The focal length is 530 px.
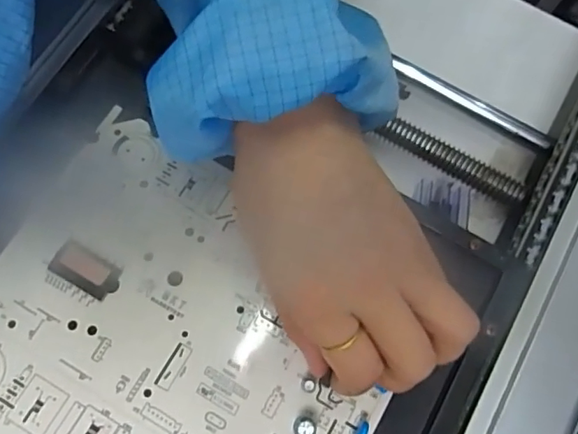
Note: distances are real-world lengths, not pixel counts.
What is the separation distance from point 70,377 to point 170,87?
154 mm

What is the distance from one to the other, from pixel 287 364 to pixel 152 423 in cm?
7.1

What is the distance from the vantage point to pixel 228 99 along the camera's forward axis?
189 mm

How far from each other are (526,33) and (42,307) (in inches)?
16.88

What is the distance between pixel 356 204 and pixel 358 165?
0.71 inches

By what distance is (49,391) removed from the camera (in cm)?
25.7

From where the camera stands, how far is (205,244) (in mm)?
282

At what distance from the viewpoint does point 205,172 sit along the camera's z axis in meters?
0.291

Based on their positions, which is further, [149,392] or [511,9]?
[511,9]

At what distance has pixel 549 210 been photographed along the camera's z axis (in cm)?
29.9

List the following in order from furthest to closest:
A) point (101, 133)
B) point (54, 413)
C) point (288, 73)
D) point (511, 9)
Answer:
point (511, 9) > point (101, 133) > point (54, 413) > point (288, 73)

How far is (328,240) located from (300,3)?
8.8 centimetres

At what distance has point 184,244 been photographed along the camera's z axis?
281mm

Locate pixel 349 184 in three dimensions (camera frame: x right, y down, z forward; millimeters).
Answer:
(25, -13, 218)

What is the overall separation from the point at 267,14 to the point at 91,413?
200mm

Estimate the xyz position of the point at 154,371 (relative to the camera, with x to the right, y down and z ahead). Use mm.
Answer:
(-66, 76, 262)

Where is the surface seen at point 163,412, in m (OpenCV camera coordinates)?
(-0.061, 0.095, 0.257)

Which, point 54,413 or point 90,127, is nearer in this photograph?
point 54,413

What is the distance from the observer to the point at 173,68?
19.5 centimetres

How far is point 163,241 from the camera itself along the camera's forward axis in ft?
0.921

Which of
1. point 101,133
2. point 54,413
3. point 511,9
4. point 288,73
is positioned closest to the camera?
point 288,73

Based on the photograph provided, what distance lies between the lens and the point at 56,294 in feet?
0.885

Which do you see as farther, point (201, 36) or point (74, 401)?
point (74, 401)
